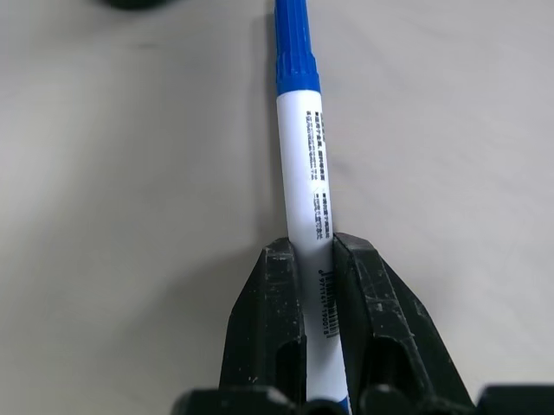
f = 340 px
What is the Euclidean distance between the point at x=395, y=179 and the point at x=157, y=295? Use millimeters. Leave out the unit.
81
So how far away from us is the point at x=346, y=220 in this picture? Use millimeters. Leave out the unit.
108
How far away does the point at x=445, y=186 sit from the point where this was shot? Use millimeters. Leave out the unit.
106
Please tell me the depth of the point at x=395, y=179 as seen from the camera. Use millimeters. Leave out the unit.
107
